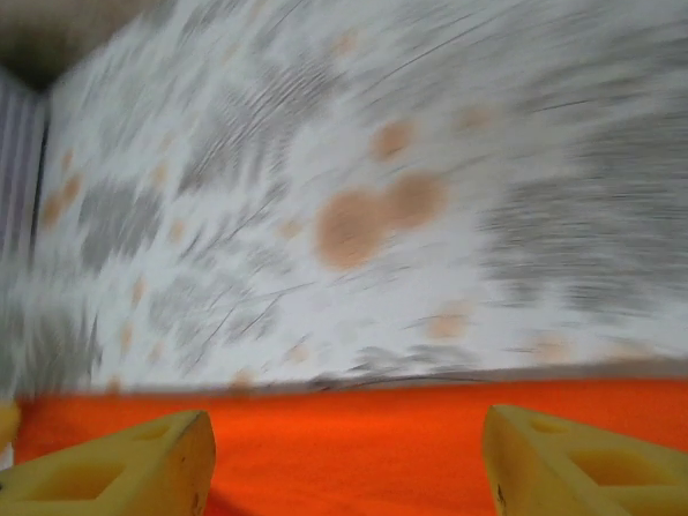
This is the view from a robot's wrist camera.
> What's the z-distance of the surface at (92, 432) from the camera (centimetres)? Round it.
That's 35 cm.
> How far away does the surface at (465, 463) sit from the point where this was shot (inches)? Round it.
Approximately 8 in.
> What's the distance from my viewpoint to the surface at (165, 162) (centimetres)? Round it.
Roughly 36 cm.
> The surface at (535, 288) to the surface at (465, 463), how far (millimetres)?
Close to 83 mm.
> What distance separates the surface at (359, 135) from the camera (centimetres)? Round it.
The surface at (359, 135) sits about 26 cm away.
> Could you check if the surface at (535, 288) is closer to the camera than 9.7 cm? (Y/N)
N.
